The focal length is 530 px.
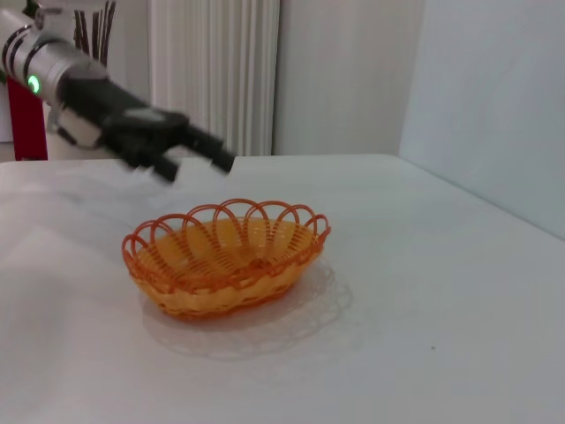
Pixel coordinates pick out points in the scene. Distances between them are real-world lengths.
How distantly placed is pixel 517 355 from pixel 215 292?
19.7 centimetres

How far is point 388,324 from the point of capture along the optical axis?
0.370 metres

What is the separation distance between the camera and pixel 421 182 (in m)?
0.709

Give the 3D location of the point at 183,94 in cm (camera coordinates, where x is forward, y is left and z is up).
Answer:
(164.2, 32.2, 36.2)

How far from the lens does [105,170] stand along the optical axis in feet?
2.174

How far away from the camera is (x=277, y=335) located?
0.349 meters

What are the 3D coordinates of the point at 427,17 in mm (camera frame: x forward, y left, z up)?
(771, -199, 281)

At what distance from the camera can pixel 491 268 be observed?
46.7cm

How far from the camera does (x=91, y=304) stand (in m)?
0.370

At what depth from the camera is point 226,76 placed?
1.636m

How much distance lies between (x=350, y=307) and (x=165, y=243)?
15.0 cm

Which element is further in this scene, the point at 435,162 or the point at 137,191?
the point at 435,162

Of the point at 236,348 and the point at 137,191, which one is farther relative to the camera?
the point at 137,191

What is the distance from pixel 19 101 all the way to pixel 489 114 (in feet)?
8.534

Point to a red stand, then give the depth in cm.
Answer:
[26,124], 272.3 cm

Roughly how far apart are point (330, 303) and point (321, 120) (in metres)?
1.027

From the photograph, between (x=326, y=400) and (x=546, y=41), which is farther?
(x=546, y=41)

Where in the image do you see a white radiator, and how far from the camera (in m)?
(216, 71), 1.626 m

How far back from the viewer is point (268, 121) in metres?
1.727
